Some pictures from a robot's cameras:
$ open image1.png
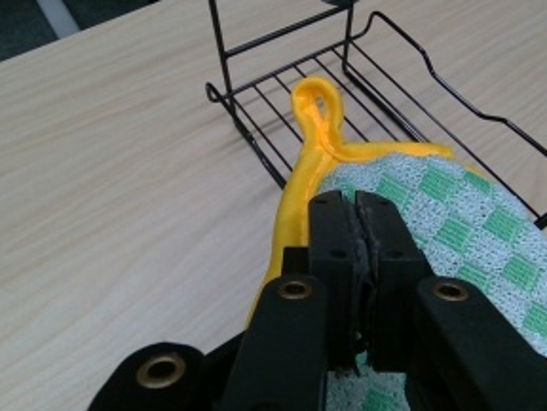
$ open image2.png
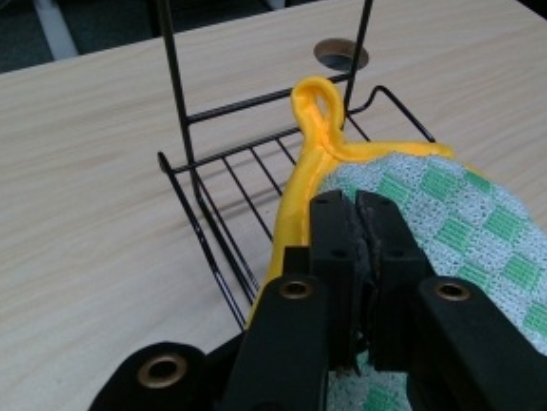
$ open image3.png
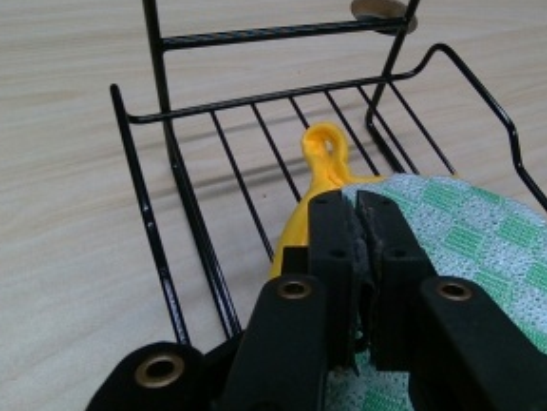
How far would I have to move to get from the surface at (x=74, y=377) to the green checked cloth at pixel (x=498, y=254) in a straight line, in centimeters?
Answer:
14.6 centimetres.
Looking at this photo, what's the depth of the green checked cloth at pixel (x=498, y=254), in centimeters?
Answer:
12.1 centimetres.
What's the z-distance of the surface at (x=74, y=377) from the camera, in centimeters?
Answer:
14.7 centimetres.
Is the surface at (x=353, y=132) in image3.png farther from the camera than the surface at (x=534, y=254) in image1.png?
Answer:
Yes.
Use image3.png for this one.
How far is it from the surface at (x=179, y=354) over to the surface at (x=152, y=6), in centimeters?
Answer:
11.2 centimetres.
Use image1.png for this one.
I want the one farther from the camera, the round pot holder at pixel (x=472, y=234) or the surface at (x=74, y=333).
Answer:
The surface at (x=74, y=333).
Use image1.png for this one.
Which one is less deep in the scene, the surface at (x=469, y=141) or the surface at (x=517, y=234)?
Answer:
The surface at (x=517, y=234).
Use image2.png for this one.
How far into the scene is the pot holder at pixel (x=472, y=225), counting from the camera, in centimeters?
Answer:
12.8 centimetres.
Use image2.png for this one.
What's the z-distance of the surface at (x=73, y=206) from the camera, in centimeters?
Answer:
26.1 centimetres.
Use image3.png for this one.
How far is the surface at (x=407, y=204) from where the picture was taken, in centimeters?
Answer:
13.5 centimetres.
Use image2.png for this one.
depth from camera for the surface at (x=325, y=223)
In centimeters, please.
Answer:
9.4 centimetres.
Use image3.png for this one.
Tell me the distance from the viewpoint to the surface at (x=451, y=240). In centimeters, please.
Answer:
12.5 centimetres.
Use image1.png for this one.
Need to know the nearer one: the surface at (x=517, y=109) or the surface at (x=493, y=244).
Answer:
The surface at (x=493, y=244).
